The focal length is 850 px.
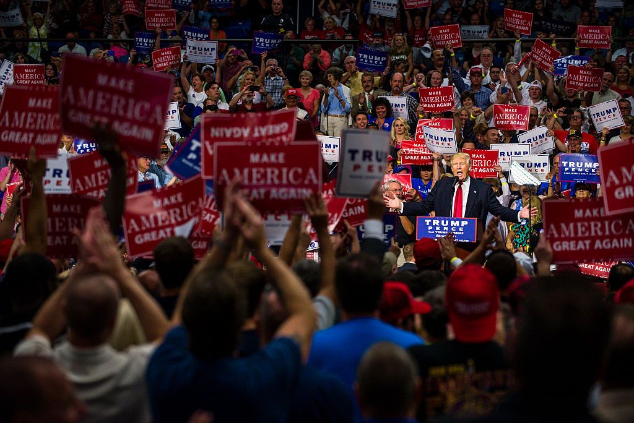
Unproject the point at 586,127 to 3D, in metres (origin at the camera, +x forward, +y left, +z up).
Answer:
(14.82, -4.69, 1.46)

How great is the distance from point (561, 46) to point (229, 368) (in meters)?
15.6

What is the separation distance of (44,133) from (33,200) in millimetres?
914

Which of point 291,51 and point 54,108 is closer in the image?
point 54,108

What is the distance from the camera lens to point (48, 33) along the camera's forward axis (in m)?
17.8

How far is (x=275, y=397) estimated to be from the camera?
2.37m

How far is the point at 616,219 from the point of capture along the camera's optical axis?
525 cm

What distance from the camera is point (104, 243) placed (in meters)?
2.91

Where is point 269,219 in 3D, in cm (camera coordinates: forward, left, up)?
(489, 28, -4)

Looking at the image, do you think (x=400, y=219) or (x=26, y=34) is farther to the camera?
(x=26, y=34)

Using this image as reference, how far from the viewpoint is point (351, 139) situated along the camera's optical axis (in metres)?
4.75

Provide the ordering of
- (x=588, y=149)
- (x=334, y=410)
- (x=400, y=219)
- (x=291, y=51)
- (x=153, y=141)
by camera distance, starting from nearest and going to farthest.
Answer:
(x=334, y=410)
(x=153, y=141)
(x=400, y=219)
(x=588, y=149)
(x=291, y=51)

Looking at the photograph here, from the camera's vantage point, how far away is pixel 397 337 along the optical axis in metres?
2.99

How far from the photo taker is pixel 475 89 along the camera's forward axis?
49.3 ft

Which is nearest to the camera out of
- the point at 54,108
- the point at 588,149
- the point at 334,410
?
the point at 334,410

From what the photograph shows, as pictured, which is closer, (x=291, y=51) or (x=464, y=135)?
(x=464, y=135)

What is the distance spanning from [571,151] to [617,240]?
821cm

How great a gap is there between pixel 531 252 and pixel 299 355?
8018mm

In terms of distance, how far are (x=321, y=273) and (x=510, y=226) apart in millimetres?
7422

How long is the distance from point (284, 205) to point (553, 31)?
14001 millimetres

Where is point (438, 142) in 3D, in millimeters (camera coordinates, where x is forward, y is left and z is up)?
(12211, -1740, 992)

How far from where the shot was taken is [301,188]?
4.37 metres

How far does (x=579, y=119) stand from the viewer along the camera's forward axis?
45.5 ft
